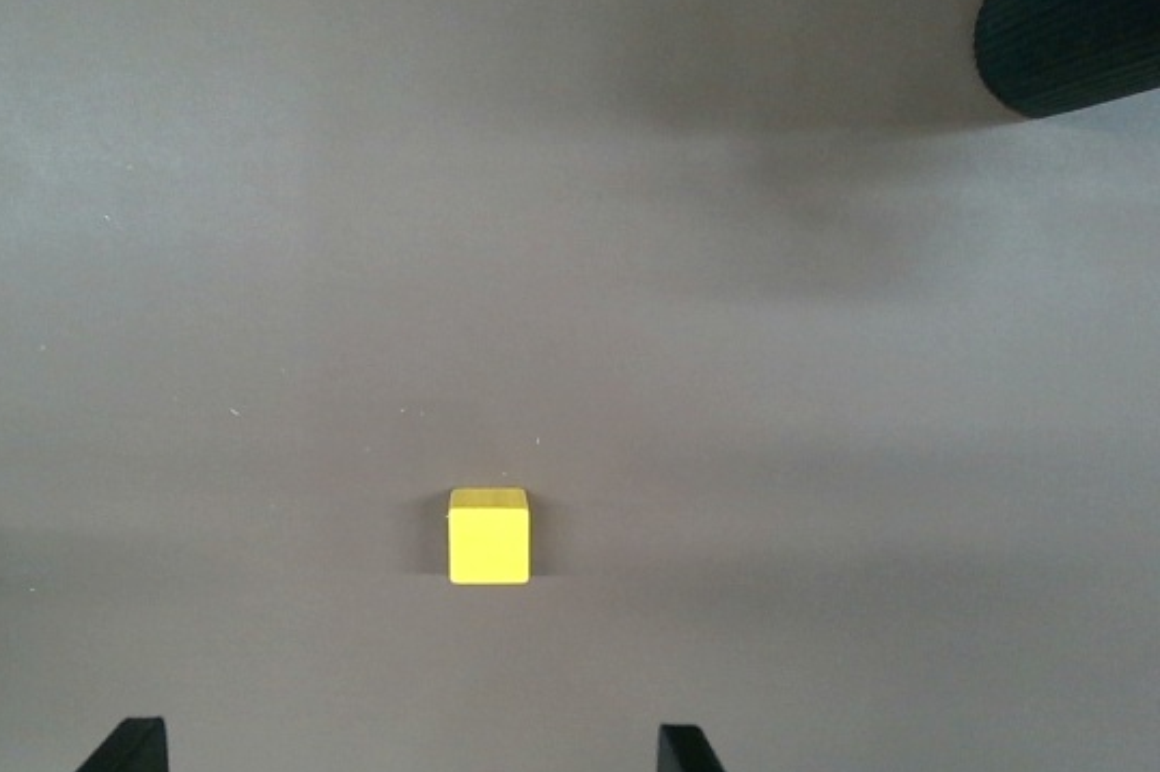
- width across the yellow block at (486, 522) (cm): 5
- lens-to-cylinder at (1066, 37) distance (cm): 41
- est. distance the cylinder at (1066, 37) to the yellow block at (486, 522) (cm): 40
